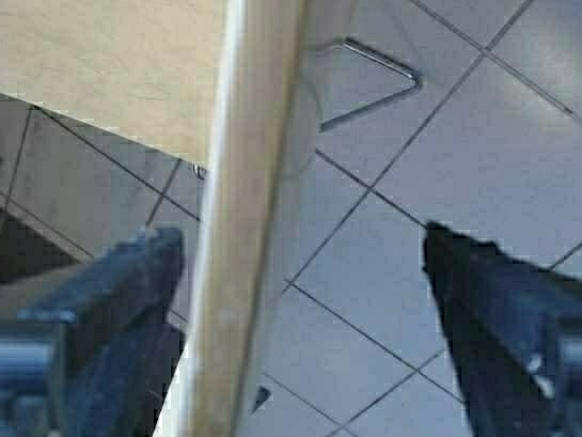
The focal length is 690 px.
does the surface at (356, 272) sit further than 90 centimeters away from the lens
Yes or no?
Yes
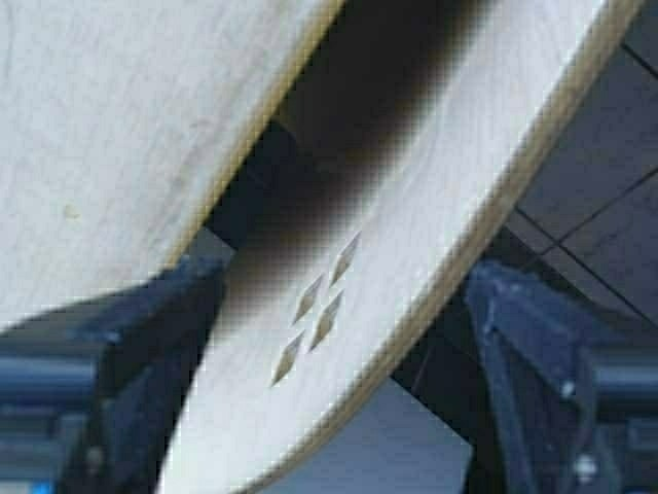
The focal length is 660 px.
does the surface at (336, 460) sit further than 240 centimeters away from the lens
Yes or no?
No
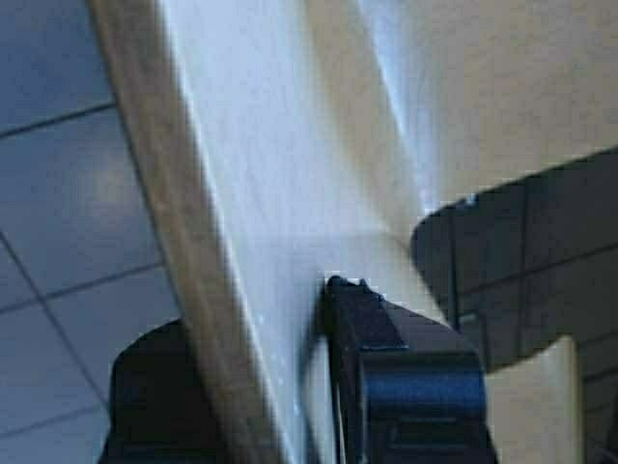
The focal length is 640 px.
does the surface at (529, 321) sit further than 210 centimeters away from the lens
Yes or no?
No
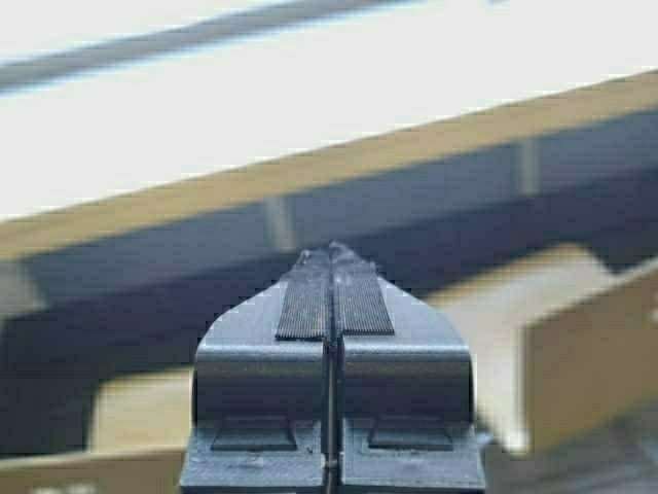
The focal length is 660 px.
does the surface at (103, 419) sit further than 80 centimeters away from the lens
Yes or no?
Yes
